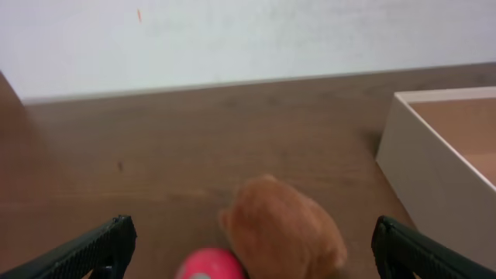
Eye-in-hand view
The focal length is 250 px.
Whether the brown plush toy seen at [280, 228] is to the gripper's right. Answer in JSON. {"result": true}
